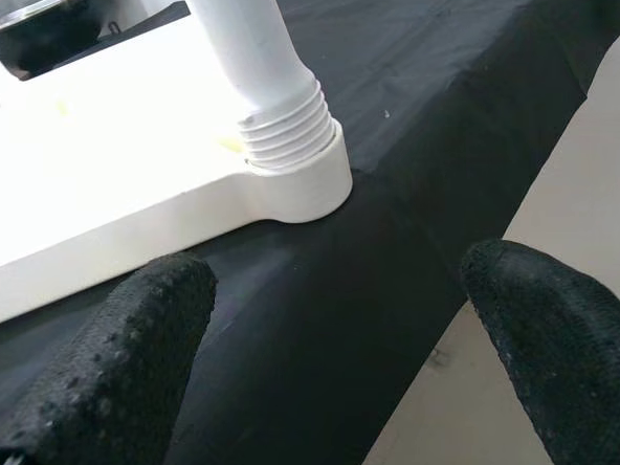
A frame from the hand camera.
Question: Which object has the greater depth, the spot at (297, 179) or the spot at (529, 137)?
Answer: the spot at (529, 137)

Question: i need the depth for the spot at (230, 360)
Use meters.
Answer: ~0.201 m

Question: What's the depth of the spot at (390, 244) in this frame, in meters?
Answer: ~0.255 m

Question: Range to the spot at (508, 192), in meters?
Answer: ~0.326 m

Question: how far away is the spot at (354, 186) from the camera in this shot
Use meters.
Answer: ~0.247 m

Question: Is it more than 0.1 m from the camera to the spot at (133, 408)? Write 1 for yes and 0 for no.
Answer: 0

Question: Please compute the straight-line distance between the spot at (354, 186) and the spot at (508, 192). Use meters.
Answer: ~0.149 m

